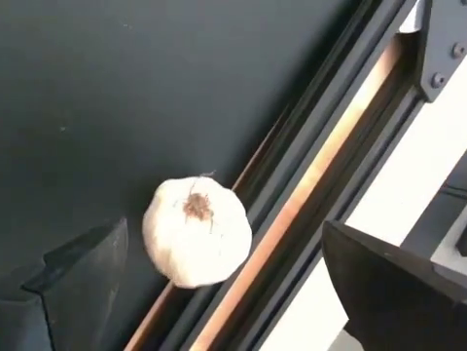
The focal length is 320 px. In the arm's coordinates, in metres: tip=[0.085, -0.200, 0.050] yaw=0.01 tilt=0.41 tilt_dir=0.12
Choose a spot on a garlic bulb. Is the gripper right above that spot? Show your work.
Garlic bulb: at (197, 231)
Where the gripper would land: (210, 213)
Gap right in the image ≈ -0.004 m
Gap up in the image ≈ -0.007 m
Image right, in the arm's axes = (cos(yaw), sin(yaw)) = (cos(0.01), sin(0.01)) = (1.000, 0.010)
Image up, in the arm's axes = (-sin(yaw), cos(yaw)) = (-0.010, 1.000)
Move = gap right * image right + gap up * image up = -0.004 * (1.000, 0.010) + (-0.007) * (-0.010, 1.000) = (-0.004, -0.007) m
Goal = tip + move = (0.085, -0.200) + (-0.004, -0.007) = (0.081, -0.207) m
Distance to move = sqrt((-0.004)^2 + (-0.007)^2) = 0.008 m
Lined up (within 0.02 m)? 0.008 < 0.02, so yes
